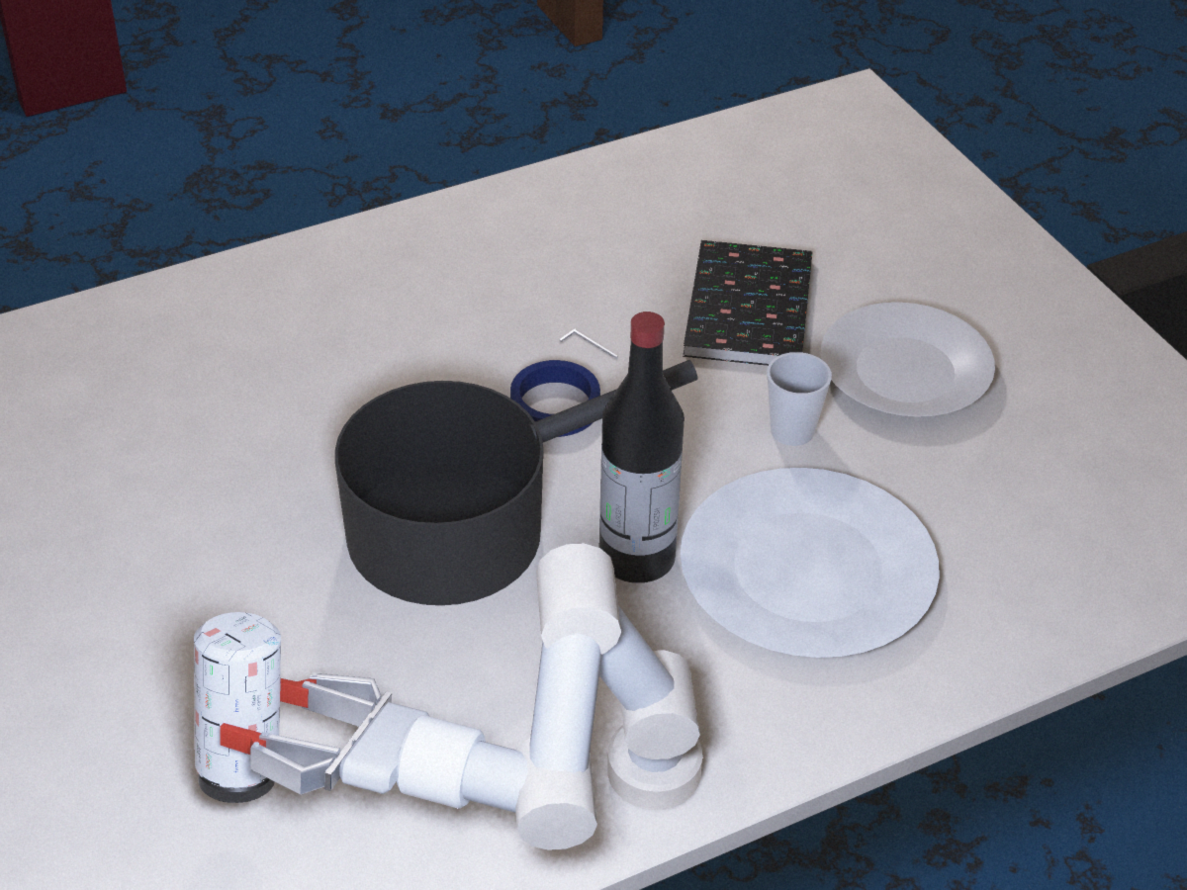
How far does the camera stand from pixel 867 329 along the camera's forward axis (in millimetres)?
2176

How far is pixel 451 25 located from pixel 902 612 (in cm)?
223.1

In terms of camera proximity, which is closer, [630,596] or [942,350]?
[630,596]

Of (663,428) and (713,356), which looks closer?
(663,428)

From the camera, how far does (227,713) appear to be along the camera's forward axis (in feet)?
5.245

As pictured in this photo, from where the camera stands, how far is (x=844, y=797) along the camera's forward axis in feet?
5.761

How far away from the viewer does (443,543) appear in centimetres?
182.3

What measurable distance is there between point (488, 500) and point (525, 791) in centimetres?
49.0

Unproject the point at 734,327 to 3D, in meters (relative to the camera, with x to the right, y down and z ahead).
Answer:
(0.156, -0.130, 2.165)

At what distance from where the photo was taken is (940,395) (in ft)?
6.920

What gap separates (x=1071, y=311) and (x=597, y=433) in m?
0.578

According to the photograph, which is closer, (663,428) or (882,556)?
(663,428)

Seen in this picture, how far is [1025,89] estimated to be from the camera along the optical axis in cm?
366.4

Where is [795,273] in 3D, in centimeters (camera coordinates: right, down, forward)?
(23.1, -19.6, 223.6)

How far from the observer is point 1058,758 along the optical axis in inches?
99.97

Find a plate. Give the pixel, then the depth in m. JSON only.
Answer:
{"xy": [809, 562], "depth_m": 1.929}

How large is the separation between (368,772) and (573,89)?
2.280m

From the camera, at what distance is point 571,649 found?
1.552 metres
